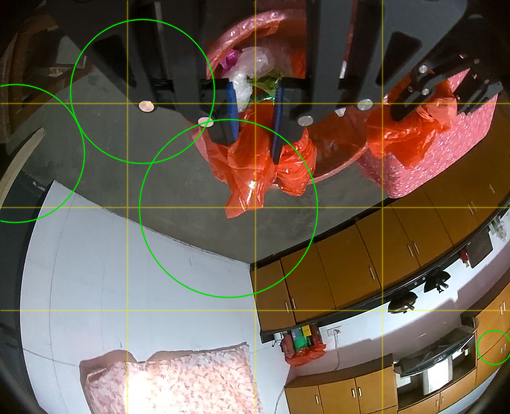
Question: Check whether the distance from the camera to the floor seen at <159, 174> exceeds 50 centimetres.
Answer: yes

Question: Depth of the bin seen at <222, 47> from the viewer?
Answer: 13.8 centimetres, roughly.

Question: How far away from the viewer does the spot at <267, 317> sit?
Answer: Around 165.2 centimetres.

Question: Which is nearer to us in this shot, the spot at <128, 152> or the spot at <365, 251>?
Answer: The spot at <128, 152>, by the look of it.

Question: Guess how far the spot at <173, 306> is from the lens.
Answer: 104.4 centimetres.

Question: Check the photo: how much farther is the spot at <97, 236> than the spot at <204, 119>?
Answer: 74.8 centimetres behind.

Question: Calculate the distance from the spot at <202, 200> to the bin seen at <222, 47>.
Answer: Straight line: 99.4 centimetres.

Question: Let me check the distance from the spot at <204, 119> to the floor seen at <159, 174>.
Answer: It comes to 91.9 centimetres.

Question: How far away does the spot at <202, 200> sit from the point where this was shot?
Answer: It's about 108.7 centimetres away.

